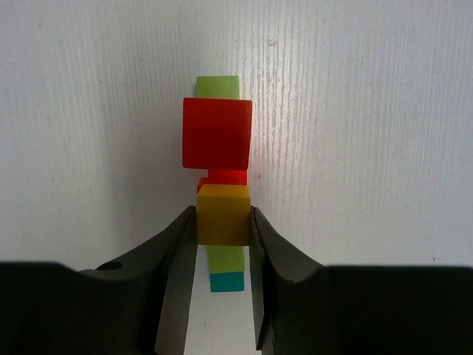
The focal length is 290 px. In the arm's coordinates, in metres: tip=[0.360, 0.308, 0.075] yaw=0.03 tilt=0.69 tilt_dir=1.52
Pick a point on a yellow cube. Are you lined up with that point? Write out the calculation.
Yellow cube: pixel (224, 205)
Going straight down, the gripper lands at: (224, 214)
Offset right in the image ≈ 0.000 m
Offset up in the image ≈ 0.009 m
Image right, in the arm's axes = (cos(yaw), sin(yaw)) = (cos(0.03), sin(0.03)) = (1.000, 0.030)
Image up, in the arm's axes = (-sin(yaw), cos(yaw)) = (-0.030, 1.000)
Move = offset right · image right + offset up · image up = 0.000 · (1.000, 0.030) + 0.009 · (-0.030, 1.000) = (0.000, 0.009) m
Goal = tip + move = (0.360, 0.308) + (0.000, 0.009) = (0.360, 0.317) m
Distance to move = √(0.000² + 0.009²) = 0.009 m
Lined up (within 0.02 m)? 0.009 < 0.02, so yes
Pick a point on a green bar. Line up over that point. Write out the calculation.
Green bar: pixel (211, 86)
Going straight down, the gripper lands at: (224, 214)
Offset right in the image ≈ -0.007 m
Offset up in the image ≈ 0.067 m
Image right, in the arm's axes = (cos(yaw), sin(yaw)) = (cos(0.03), sin(0.03)) = (1.000, 0.030)
Image up, in the arm's axes = (-sin(yaw), cos(yaw)) = (-0.030, 1.000)
Move = offset right · image right + offset up · image up = -0.007 · (1.000, 0.030) + 0.067 · (-0.030, 1.000) = (-0.009, 0.067) m
Goal = tip + move = (0.360, 0.308) + (-0.009, 0.067) = (0.351, 0.375) m
Distance to move = √((-0.009)² + 0.067²) = 0.068 m
Already lined up (within 0.02 m)? 0.068 ≥ 0.02, so no
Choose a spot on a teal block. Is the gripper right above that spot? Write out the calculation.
Teal block: pixel (224, 281)
Going straight down, the gripper lands at: (224, 214)
Offset right in the image ≈ 0.001 m
Offset up in the image ≈ -0.067 m
Image right, in the arm's axes = (cos(yaw), sin(yaw)) = (cos(0.03), sin(0.03)) = (1.000, 0.030)
Image up, in the arm's axes = (-sin(yaw), cos(yaw)) = (-0.030, 1.000)
Move = offset right · image right + offset up · image up = 0.001 · (1.000, 0.030) + (-0.067) · (-0.030, 1.000) = (0.003, -0.067) m
Goal = tip + move = (0.360, 0.308) + (0.003, -0.067) = (0.363, 0.241) m
Distance to move = √(0.003² + (-0.067)²) = 0.067 m
Lined up (within 0.02 m)? 0.067 ≥ 0.02, so no
